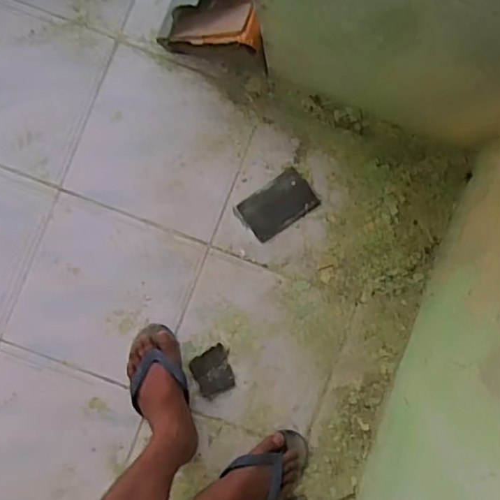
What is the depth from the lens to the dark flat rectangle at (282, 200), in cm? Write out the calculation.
Edges: (245, 226), (307, 181)
True size parallel to the image plane ≈ 14.6 cm
Apparent size = √((307 - 245)² + (226 - 181)²) = 77 px
Focal length ≈ 550 px
Distance = focal length × true size / apparent size = 550 × 14.6 / 77 = 104.3 cm
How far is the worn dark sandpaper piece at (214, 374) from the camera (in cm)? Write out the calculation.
Edges: (205, 350), (225, 391)
True size parallel to the image plane ≈ 8.6 cm
Apparent size = √((225 - 205)² + (391 - 350)²) = 46 px
Distance = focal length × true size / apparent size = 550 × 8.6 / 46 = 102.8 cm
